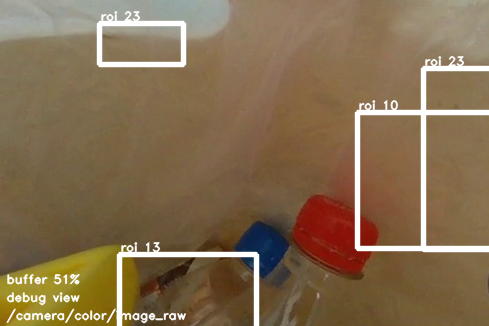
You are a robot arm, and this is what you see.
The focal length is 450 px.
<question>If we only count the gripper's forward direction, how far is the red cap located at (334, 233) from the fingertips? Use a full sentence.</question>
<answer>The forward distance from the fingertips along the gripper's axis to the red cap located at (334, 233) is 5.2 centimeters.</answer>
